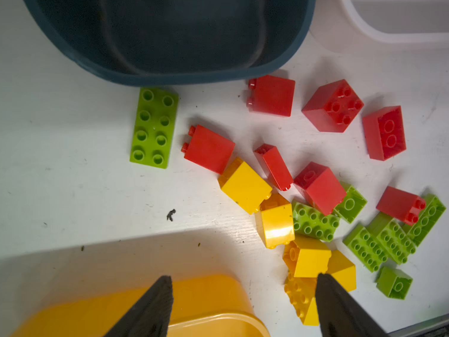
Turning the photo upside down by spinning it 180 degrees, on which side would the long green brick seen at (416, 231) appear, left or right?
1) left
2) right
1)
If the box drawn around the long green brick seen at (416, 231) is expanded until it covers the lime green brick seen at (155, 121) too, which vertical edge of the box stays where it was, the right or left one?
1) right
2) left
1)
Suppose the long green brick seen at (416, 231) and the small yellow lego seen at (242, 184) traded spots. Would the long green brick seen at (416, 231) then be nearer the camera than the small yellow lego seen at (242, 184)?
1) no
2) yes
2)
Would the long green brick seen at (416, 231) need a longer hook than the lime green brick seen at (155, 121) to pull it in to the camera?
1) yes
2) no
1)
